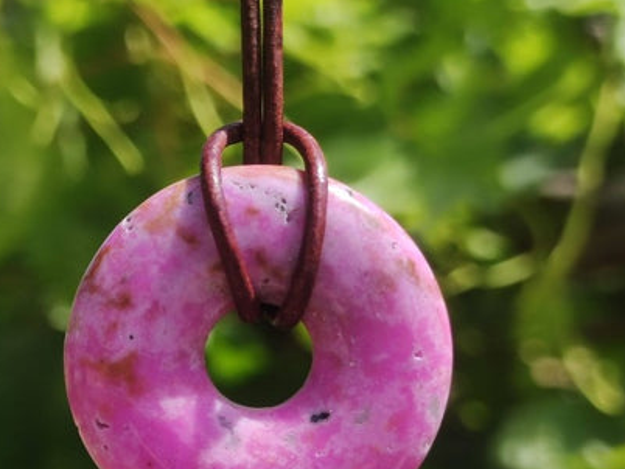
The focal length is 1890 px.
Quick check: how far is point (381, 378) from the pink stone donut pendant seen at (221, 435)?

14 millimetres.

Quick check: how far is point (310, 229) from point (395, 339)?

12 millimetres.

Estimate the distance from the camera to the pink stone donut pendant seen at (221, 435).
1. 69 millimetres
2. 33 millimetres
3. 146 millimetres
4. 306 millimetres

3

How far into the scene is point (227, 272), counting from the camera?
1. 79 millimetres
2. 43 millimetres
3. 145 millimetres

3

What distance is point (395, 339) from the camera at?
1. 150 millimetres
2. 244 millimetres

1

Please tell me the depth of point (381, 378) as seen from the camera.
1. 78 millimetres
2. 289 millimetres
3. 150 millimetres
4. 40 millimetres

3

Is point (310, 229) more than 70 millimetres from where the picture was taken?
1. No
2. Yes

2

